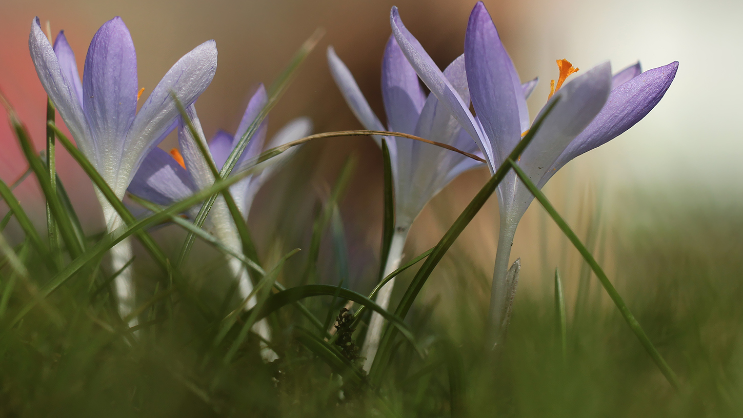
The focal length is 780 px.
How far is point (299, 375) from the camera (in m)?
0.129
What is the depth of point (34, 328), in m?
0.129
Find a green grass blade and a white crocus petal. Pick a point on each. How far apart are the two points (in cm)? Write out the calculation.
Green grass blade: pixel (449, 241), depth ≈ 13.1 cm
White crocus petal: pixel (166, 106), depth ≈ 14.0 cm
Offset in the image plane ≈ 5.6 cm
Depth offset = 14.0 - 13.1 = 0.9 cm
Total distance = sqrt(offset in the image plane^2 + depth offset^2) = sqrt(5.6^2 + 0.9^2) = 5.7 cm
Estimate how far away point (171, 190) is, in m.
0.161
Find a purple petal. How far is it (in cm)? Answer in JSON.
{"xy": [109, 95], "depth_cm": 14.0}
